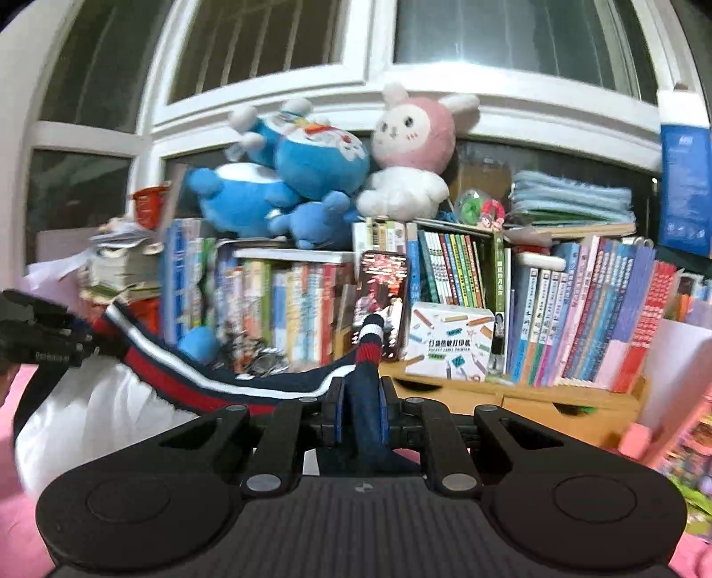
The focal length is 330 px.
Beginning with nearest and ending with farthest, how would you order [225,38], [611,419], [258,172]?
[611,419] < [258,172] < [225,38]

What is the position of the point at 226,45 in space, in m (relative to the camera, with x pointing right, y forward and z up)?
(-0.426, 0.733, 0.817)

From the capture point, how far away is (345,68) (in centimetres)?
55.8

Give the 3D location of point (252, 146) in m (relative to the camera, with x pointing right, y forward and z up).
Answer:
(-0.180, 0.475, 0.261)

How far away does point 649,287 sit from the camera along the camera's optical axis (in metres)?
0.359

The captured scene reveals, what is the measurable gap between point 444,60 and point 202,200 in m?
0.580

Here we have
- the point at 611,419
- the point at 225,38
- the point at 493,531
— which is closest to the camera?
the point at 493,531

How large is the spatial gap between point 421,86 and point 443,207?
261 millimetres

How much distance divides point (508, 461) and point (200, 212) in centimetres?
65.6

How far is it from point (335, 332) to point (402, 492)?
448mm

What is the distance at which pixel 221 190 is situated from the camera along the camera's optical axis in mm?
509

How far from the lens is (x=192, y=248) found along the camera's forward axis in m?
0.539

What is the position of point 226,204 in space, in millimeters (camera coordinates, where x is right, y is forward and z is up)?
(-231, 515, 176)

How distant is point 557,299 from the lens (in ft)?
1.317

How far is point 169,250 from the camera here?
54.0 centimetres

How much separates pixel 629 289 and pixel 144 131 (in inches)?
47.71

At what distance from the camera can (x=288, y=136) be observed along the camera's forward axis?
48.0 centimetres

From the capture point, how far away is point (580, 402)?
0.386 metres

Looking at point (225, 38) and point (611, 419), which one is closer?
point (611, 419)

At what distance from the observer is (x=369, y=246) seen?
0.517m

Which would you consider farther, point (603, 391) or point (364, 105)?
point (364, 105)

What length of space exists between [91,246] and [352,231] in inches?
27.66

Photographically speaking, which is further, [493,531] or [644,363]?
[644,363]
